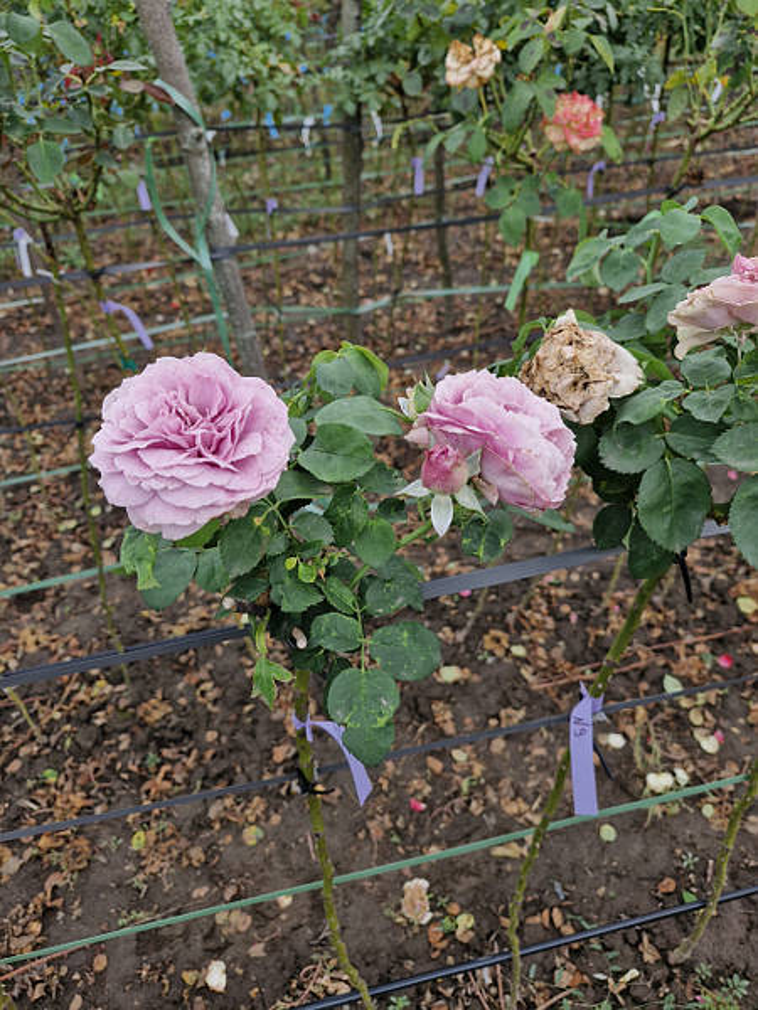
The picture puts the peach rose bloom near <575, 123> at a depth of 102.1 cm.
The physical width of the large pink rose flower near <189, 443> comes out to 9.4 cm.
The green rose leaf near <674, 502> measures 4.0 cm across.
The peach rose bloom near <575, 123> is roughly 6.5 cm across.
